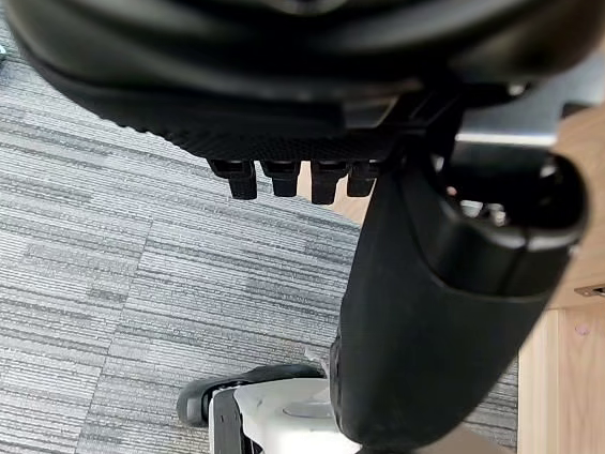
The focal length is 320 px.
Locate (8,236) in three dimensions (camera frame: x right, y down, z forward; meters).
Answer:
(-0.437, 0.014, 0.478)

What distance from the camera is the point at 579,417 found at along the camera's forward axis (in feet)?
1.34

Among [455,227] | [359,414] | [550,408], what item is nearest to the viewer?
[455,227]

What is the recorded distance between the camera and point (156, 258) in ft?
1.64

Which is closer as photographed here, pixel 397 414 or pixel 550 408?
pixel 397 414

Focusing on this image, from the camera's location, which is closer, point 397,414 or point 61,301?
point 397,414

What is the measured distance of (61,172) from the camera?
1.687 ft

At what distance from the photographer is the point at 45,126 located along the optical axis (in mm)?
529

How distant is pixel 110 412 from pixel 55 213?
0.31 meters

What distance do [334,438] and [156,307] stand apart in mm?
401

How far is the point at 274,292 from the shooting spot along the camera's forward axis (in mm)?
508

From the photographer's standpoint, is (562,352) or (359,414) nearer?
(359,414)

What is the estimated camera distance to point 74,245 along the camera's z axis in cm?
48.7

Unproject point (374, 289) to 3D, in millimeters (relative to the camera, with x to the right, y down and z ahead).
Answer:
(13, 11, 56)

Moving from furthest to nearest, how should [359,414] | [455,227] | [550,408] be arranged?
[550,408] → [359,414] → [455,227]

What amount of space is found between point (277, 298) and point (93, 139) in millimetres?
395

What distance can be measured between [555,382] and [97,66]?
1.937 ft

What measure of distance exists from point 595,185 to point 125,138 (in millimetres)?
610

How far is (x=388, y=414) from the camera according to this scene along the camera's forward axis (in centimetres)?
6.2

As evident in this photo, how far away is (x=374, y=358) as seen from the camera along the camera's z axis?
0.06 meters

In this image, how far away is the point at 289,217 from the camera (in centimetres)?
55.0

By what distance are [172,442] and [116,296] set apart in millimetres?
226

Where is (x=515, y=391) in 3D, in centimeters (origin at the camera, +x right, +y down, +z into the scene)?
(33.1, 25.5, 47.4)
